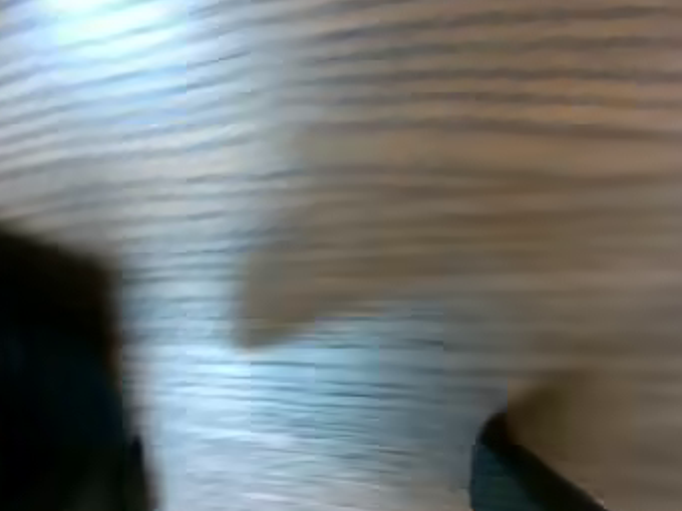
I want to know how far point x=648, y=7 is from the camera. I need it in centimetres. No need to be exact. Format: JSON
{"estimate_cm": 6}
Please report the distance between the lens and point x=346, y=137. I need it in centimetres. No need to be exact. Format: JSON
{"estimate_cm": 8}
the depth at point x=129, y=91? I need it in centimetres. No need to be exact. Format: JSON
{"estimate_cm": 9}
